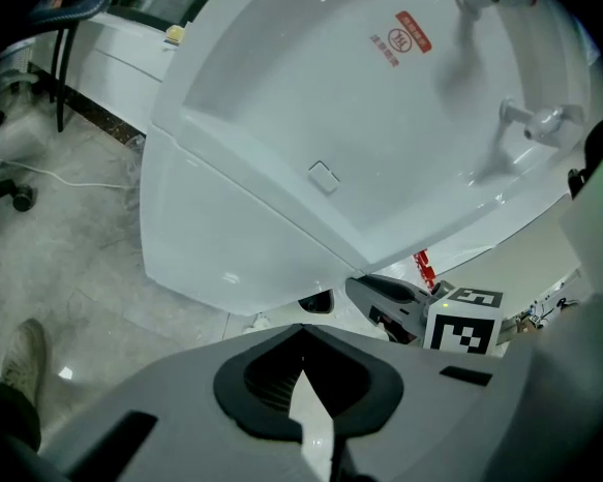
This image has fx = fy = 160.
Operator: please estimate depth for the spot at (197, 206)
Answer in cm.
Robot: 13.0 centimetres
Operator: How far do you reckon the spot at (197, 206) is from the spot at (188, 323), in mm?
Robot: 362 millimetres
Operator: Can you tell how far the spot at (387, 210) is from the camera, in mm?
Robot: 163 millimetres
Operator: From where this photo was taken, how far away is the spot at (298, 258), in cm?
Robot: 18.1 centimetres
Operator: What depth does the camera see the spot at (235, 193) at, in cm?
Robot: 12.0 centimetres
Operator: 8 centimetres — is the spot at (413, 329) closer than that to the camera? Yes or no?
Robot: no
